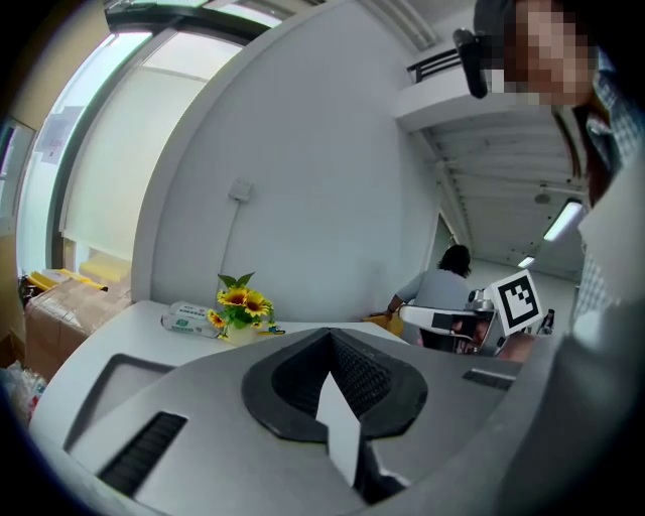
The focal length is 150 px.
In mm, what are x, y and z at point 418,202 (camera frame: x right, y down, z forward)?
(874, -498, 1237)

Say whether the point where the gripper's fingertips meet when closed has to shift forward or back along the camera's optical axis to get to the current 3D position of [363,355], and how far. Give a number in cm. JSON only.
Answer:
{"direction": "back", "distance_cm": 4.1}

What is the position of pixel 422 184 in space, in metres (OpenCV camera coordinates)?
(0.946, -0.682, 1.237)

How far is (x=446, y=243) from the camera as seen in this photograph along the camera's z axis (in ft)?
7.81

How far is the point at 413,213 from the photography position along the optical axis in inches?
47.56

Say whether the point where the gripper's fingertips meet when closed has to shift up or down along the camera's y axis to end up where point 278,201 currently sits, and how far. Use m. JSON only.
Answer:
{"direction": "up", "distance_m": 0.291}

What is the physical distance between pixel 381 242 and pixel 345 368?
1.03m

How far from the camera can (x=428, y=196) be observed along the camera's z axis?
1351 mm

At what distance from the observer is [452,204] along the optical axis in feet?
5.58

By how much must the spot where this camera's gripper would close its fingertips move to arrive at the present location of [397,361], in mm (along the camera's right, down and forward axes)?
(26, -3, -51)

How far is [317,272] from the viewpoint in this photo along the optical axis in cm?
79.3

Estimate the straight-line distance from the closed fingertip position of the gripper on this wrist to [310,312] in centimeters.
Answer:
75.3

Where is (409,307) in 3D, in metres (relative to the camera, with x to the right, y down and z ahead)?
(0.121, 0.075, 0.194)

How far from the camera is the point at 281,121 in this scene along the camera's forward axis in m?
0.54

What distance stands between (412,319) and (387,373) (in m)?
0.17

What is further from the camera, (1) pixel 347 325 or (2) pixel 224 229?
(1) pixel 347 325

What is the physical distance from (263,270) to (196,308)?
0.31 m

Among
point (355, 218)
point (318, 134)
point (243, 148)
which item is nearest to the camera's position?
point (243, 148)

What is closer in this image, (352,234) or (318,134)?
(318,134)

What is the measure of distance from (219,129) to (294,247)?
1.981ft

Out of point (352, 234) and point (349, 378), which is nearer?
point (349, 378)

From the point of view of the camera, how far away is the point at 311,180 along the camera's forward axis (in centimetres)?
68.1

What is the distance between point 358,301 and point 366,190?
0.72 metres

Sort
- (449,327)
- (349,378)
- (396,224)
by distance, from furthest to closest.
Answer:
(396,224)
(449,327)
(349,378)

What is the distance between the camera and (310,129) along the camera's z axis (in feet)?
2.02

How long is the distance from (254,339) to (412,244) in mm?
1402

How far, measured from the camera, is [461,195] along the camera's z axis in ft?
5.50
